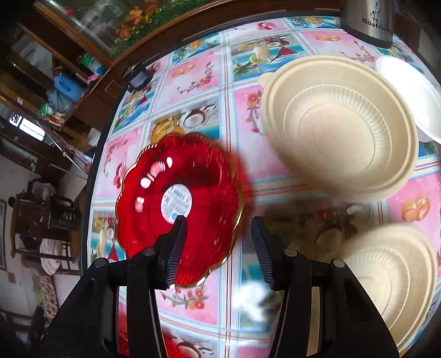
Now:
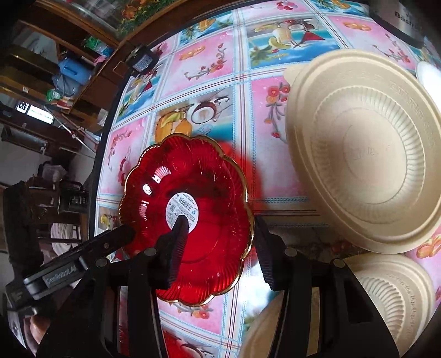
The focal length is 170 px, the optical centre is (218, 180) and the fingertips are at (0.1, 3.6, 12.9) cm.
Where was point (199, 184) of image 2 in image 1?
[192, 175]
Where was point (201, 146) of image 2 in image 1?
[193, 141]
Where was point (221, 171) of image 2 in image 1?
[212, 161]
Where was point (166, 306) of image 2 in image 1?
[161, 302]
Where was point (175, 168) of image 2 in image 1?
[169, 164]
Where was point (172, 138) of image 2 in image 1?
[168, 137]
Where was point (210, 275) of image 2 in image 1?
[204, 256]
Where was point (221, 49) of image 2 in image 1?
[209, 67]
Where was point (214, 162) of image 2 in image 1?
[205, 155]
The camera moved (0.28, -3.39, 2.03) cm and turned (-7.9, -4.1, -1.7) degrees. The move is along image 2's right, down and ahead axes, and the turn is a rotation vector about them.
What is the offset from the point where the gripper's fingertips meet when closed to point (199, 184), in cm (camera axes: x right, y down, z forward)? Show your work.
Match in image 1: (192, 175)
Lens distortion: small
Without the rotation = (192, 175) rotated by (7.9, 4.1, 1.7) degrees = (205, 151)
Shift in y = 151 - 184 = -33 px
Pixels from centre = 151 - 180 = -29 px
Depth = (focal length * move down - pixels from centre * move ahead) / shift = (170 * (-3.39) - (-29) * 2.03) / (-33) = (-576.3 - (-58.87)) / (-33) = -517.43 / (-33) = 15.7 cm
Right of the camera = (x - centre x) * depth / focal length = (199 - 218) * 15.7 / 170 = -1.8 cm
Down from the camera = (y - centre y) * depth / focal length = (184 - 180) * 15.7 / 170 = 0.4 cm
Offset = (right, down, depth) - fingertips = (-1.8, 0.4, 15.7) - (0.1, 3.6, 12.9) = (-1.9, -3.2, 2.8) cm
Would the fingertips close on that exact spot? no
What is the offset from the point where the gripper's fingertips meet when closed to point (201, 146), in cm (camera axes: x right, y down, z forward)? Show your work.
Match in image 1: (193, 141)
Lens distortion: small
Without the rotation = (193, 141) rotated by (7.9, 4.1, 1.7) degrees = (206, 115)
Shift in y = 115 - 146 = -31 px
Pixels from centre = 115 - 180 = -65 px
Depth = (focal length * move down - pixels from centre * move ahead) / shift = (170 * (-3.39) - (-65) * 2.03) / (-31) = (-576.3 - (-131.95)) / (-31) = -444.35 / (-31) = 14.3 cm
Right of the camera = (x - centre x) * depth / focal length = (201 - 218) * 14.3 / 170 = -1.4 cm
Down from the camera = (y - centre y) * depth / focal length = (146 - 180) * 14.3 / 170 = -2.9 cm
Offset = (right, down, depth) - fingertips = (-1.4, -2.9, 14.3) - (0.1, 3.6, 12.9) = (-1.5, -6.5, 1.4) cm
Would the fingertips close on that exact spot? no
